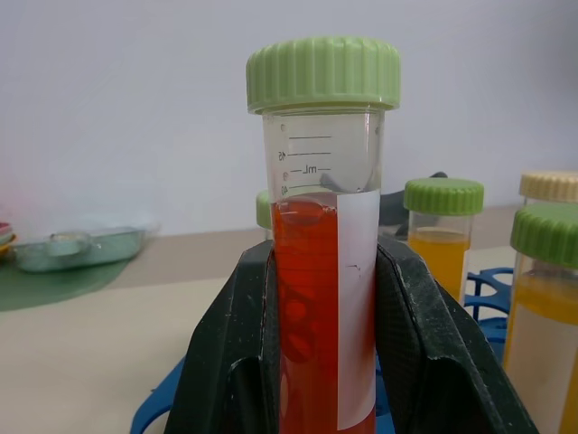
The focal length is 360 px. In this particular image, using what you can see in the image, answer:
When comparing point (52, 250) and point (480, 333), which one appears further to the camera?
point (52, 250)

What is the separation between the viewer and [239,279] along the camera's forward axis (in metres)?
0.074

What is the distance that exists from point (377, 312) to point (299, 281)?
0.020m

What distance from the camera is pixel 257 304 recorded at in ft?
0.215

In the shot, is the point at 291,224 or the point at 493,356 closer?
the point at 493,356

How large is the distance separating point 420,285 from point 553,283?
7.1 centimetres

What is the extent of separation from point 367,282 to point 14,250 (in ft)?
1.625

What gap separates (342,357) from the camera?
0.082 meters

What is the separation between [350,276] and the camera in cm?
7.8

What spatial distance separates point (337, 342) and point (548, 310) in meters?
0.078

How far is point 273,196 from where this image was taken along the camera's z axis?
3.30 inches

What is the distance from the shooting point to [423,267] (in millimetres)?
74

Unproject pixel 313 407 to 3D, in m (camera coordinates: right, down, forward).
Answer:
(0.006, 0.046, 0.087)

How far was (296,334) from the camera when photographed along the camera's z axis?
8.2cm

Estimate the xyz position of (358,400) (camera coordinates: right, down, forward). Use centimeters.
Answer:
(1.7, 4.5, 8.7)

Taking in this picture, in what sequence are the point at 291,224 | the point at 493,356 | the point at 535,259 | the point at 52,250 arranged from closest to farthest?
the point at 493,356 < the point at 291,224 < the point at 535,259 < the point at 52,250

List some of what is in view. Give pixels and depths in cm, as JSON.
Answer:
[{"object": "light green screw cap", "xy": [323, 76], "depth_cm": 6.8}]

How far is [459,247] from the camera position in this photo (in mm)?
169
